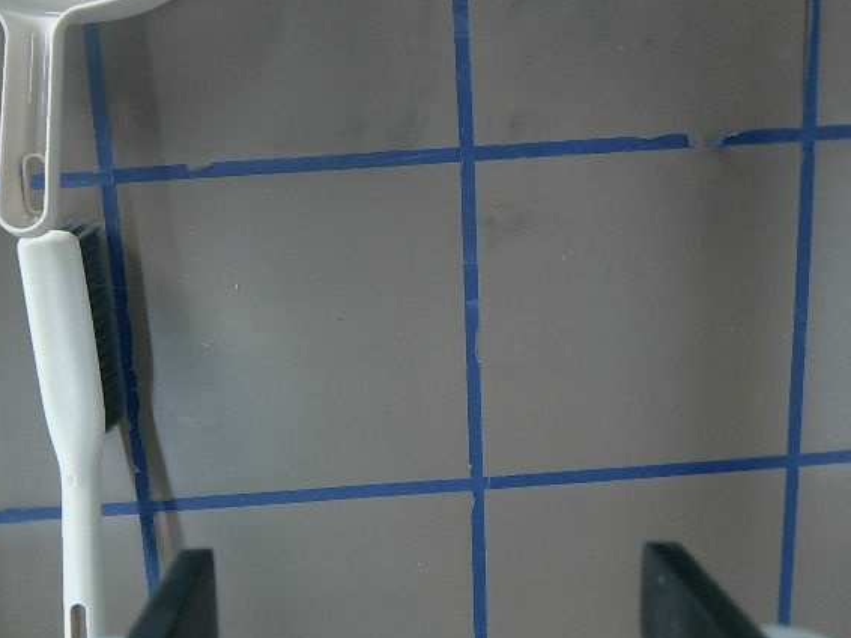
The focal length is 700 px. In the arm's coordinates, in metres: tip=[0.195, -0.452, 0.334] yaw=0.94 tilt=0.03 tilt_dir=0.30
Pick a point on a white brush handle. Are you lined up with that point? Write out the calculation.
White brush handle: pixel (50, 259)
Going straight down, the gripper lands at: (382, 339)
Offset right in the image ~ -0.200 m
Offset up in the image ~ 0.063 m
Image right, in the arm's axes = (cos(yaw), sin(yaw)) = (cos(0.94), sin(0.94)) = (0.590, 0.808)
Image up, in the arm's axes = (-sin(yaw), cos(yaw)) = (-0.808, 0.590)
Move = offset right * image right + offset up * image up = -0.200 * (0.590, 0.808) + 0.063 * (-0.808, 0.590) = (-0.169, -0.124) m
Target = tip + move = (0.195, -0.452) + (-0.169, -0.124) = (0.026, -0.576) m
Length of the move = sqrt((-0.169)**2 + (-0.124)**2) = 0.210 m
Lined up (within 0.02 m)? 0.210 >= 0.02, so no
